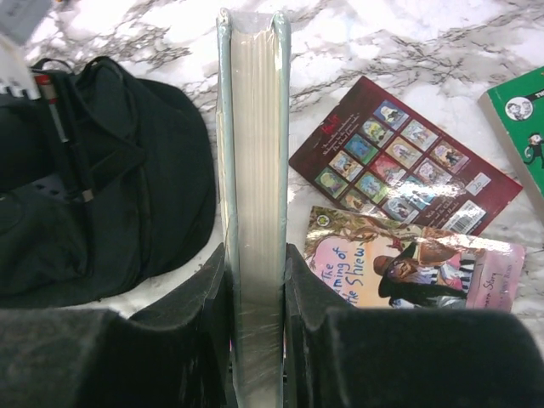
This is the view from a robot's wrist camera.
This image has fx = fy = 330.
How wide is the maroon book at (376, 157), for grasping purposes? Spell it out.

Eleven centimetres

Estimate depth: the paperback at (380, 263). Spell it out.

Thirty-three centimetres

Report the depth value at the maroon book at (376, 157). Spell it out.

Thirty-five centimetres

